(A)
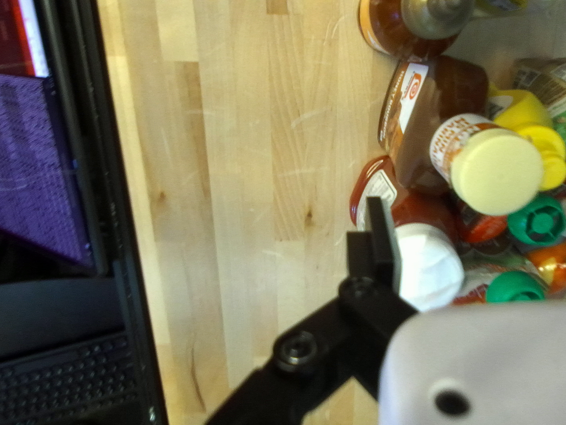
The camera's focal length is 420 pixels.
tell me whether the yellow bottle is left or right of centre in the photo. right
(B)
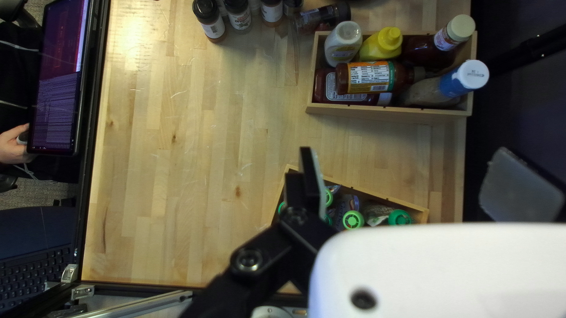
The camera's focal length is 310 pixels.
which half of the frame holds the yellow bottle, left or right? right
